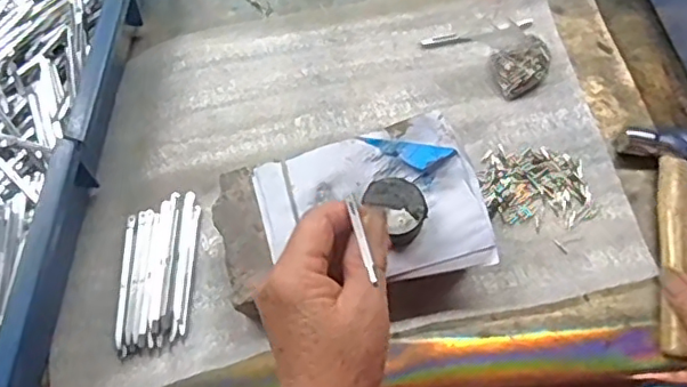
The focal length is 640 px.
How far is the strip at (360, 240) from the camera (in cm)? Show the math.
Opposite edges: (349, 197), (376, 285)
Physical size ≈ 4.4 cm
Size in the image = √((376 − 349)² + (285 − 197)²) = 92 px
Distance from the camera = focal length × physical size ÷ size in the image = 640 × 4.4 ÷ 92 = 30.6 cm
